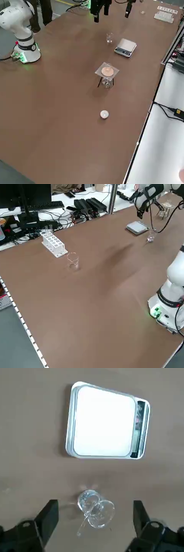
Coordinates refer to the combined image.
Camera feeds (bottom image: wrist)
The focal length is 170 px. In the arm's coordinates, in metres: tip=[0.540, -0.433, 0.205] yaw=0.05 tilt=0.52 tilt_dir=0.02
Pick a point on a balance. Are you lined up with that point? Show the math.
Balance: at (104, 421)
Spot straight below the gripper: (51, 464)
Gap right in the image ≈ 0.104 m
Gap up in the image ≈ 0.085 m
Image right, in the arm's axes = (cos(yaw), sin(yaw)) = (cos(0.05), sin(0.05)) = (0.999, 0.050)
Image up, in the arm's axes = (-sin(yaw), cos(yaw)) = (-0.050, 0.999)
Move = gap right × image right + gap up × image up = 0.104 × (0.999, 0.050) + 0.085 × (-0.050, 0.999) = (0.100, 0.090) m
New position = tip + move = (0.540, -0.433) + (0.100, 0.090) = (0.640, -0.343) m
Distance to move = √(0.100² + 0.090²) = 0.135 m
Lined up (within 0.02 m)? 0.135 ≥ 0.02, so no
